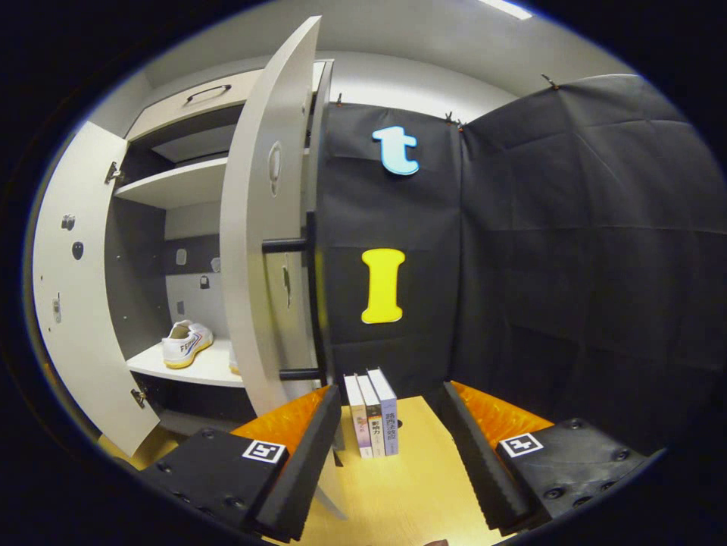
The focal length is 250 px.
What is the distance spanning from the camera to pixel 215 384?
0.359 metres

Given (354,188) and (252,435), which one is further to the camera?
(354,188)

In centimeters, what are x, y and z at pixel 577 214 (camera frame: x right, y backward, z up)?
(65.3, -51.2, 21.4)

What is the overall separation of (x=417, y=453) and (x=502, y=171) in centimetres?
116.5

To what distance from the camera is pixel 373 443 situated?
1.441 ft

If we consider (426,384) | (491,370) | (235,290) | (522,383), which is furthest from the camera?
(426,384)

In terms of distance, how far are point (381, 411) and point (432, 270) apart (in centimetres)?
73.5

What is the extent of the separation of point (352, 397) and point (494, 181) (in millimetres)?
1026

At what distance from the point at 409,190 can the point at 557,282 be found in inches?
28.62

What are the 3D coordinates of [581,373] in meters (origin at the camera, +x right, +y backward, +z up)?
(0.686, -0.471, -0.364)

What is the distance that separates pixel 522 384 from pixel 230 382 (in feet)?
3.231

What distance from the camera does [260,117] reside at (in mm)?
105

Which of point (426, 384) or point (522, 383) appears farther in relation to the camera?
point (426, 384)

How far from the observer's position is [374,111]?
0.942 meters

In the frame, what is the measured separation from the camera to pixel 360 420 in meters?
0.439

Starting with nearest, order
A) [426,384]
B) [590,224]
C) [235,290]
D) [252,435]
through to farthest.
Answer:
[252,435], [235,290], [590,224], [426,384]

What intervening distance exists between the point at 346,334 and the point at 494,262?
2.281 ft

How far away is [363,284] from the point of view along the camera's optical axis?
968 mm

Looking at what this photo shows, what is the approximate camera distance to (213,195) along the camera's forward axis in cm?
53.6

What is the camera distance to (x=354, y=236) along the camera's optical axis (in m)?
0.946

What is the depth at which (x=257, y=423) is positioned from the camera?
8.7 centimetres

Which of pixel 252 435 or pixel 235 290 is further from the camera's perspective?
pixel 235 290

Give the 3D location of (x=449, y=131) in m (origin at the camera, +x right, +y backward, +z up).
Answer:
(0.441, -1.044, 0.874)
